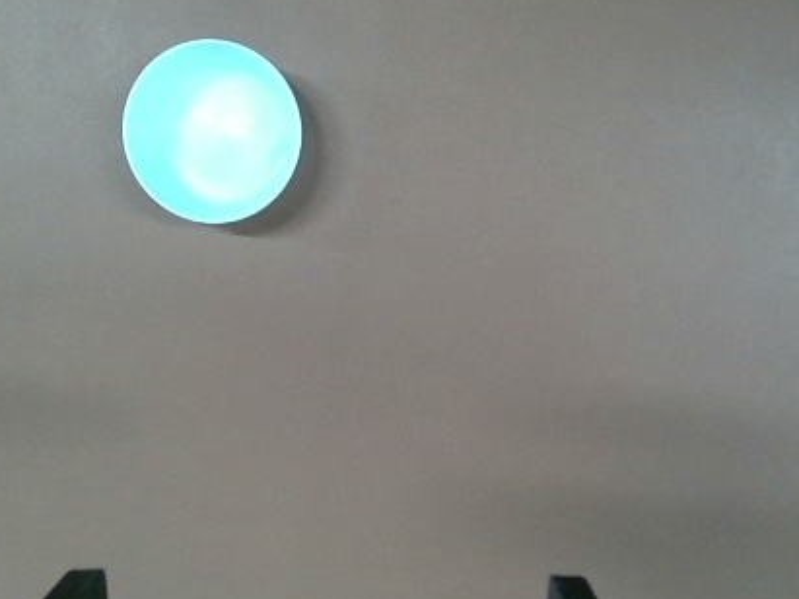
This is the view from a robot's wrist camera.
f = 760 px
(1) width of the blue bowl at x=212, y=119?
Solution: about 0.118 meters
